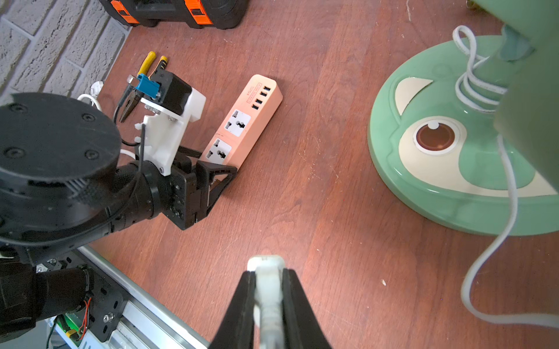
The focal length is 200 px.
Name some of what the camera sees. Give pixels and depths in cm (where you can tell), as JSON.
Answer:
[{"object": "small white plug", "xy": [265, 265], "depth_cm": 8.7}, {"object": "thin white cord", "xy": [511, 187]}, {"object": "power strip", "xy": [245, 121], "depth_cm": 29.0}]

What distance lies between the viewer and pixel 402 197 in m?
0.225

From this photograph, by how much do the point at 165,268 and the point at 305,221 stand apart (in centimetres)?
23.3

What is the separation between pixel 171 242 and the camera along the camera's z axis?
0.319 meters

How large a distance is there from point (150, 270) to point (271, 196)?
0.229 meters

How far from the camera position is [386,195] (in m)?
0.242

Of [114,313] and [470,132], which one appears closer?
[470,132]

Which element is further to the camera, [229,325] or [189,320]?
[189,320]

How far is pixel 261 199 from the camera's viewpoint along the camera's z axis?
291 mm

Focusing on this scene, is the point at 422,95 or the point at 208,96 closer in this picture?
the point at 422,95

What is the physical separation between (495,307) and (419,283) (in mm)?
64

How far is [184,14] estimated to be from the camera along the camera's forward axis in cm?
39.6

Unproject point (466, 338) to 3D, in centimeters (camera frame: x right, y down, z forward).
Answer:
(19.2, 15.2, 19.2)

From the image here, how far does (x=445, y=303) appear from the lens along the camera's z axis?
20.2cm

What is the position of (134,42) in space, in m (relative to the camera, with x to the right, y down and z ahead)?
(-0.349, -0.309, 0.498)

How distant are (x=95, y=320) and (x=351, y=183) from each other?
446mm

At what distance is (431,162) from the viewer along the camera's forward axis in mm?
210

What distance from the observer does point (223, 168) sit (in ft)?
0.889
